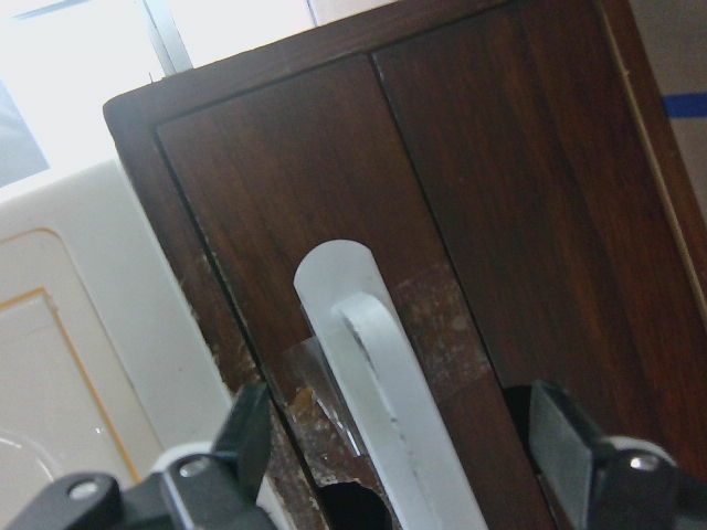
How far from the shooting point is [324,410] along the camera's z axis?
184 mm

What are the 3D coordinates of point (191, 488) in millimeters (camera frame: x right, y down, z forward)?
(-31, 41, 93)

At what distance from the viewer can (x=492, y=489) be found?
20.1 centimetres

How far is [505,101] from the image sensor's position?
0.656 ft

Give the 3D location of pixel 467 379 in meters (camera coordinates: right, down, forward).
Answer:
(0.040, 0.044, 0.198)

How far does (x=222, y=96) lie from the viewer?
0.571 feet

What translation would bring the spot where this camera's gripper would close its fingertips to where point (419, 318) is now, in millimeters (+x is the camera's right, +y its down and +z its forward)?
(10, -18, 33)

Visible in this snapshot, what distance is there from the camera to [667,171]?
0.216 meters

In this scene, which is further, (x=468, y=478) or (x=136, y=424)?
(x=468, y=478)

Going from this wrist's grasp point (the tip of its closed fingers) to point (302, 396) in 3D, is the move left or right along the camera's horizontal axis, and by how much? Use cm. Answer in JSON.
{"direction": "left", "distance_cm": 3.3}

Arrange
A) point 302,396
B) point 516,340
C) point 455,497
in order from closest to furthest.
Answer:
1. point 455,497
2. point 302,396
3. point 516,340

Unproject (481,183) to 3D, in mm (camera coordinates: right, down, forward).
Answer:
(45, -30, 198)

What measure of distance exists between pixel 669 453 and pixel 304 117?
8.10 inches

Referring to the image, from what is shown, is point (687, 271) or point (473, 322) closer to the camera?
point (473, 322)

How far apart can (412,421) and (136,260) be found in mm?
105

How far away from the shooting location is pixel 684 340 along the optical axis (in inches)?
8.68

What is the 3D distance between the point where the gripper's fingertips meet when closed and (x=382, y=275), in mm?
45

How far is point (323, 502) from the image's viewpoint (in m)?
0.185

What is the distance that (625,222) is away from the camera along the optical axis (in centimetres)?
21.3

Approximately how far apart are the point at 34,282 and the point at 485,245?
158 mm

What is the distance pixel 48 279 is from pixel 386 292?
11.3cm

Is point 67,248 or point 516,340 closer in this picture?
point 67,248

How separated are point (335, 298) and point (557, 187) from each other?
100 mm

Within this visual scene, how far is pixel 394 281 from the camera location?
0.623 feet

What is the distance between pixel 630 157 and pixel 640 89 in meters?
0.028

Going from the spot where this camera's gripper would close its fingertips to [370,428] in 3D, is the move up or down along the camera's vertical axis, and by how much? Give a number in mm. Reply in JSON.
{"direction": "down", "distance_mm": 19}

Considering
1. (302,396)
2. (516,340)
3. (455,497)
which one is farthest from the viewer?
(516,340)
